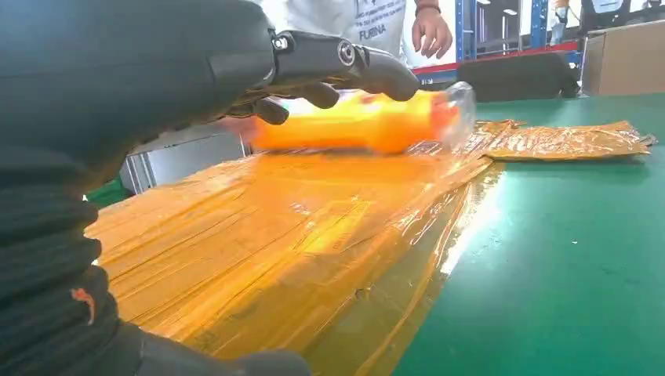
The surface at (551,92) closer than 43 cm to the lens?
No
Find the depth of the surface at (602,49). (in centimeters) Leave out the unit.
58.7
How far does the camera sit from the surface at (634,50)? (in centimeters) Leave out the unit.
56.5
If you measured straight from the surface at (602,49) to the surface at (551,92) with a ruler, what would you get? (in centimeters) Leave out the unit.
12.3
